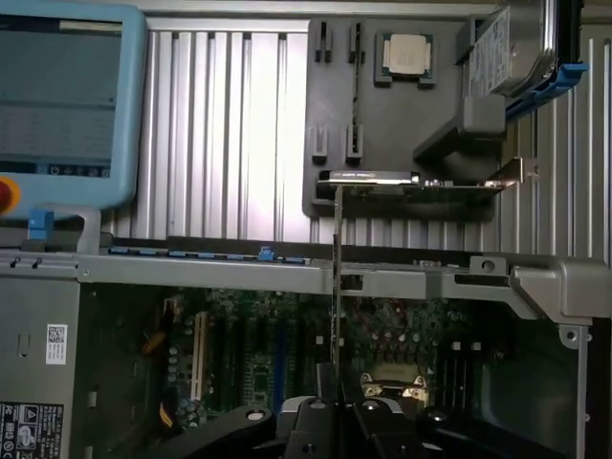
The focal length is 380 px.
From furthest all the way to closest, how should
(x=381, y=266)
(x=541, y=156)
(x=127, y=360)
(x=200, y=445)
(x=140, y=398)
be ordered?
(x=541, y=156) → (x=140, y=398) → (x=127, y=360) → (x=381, y=266) → (x=200, y=445)

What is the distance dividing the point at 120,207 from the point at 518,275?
386mm

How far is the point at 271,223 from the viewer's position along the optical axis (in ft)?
1.35

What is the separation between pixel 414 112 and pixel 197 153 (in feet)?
0.79

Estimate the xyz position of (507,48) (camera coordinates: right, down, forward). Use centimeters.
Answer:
(16.9, -15.5, 31.1)

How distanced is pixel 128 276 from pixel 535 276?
0.862 ft

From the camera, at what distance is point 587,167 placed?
412 millimetres

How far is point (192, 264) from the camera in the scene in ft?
0.78

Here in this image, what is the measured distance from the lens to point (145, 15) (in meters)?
0.43

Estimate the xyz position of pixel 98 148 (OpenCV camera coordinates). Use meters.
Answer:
(-0.211, -0.087, 0.382)

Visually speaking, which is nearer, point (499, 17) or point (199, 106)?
point (499, 17)

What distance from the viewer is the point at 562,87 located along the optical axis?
260 millimetres

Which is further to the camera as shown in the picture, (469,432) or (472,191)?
(472,191)

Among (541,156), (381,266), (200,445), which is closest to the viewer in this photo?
(200,445)

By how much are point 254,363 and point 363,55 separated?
34.5 cm

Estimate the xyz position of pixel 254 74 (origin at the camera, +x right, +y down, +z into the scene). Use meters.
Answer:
(-0.056, -0.178, 0.417)

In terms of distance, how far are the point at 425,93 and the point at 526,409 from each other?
31.9 centimetres

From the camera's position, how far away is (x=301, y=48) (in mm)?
417

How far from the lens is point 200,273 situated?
0.24 m

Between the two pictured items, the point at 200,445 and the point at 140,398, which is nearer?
the point at 200,445

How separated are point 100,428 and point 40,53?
1.218 feet

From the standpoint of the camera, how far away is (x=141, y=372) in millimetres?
343

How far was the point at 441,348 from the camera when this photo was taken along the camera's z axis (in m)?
0.39
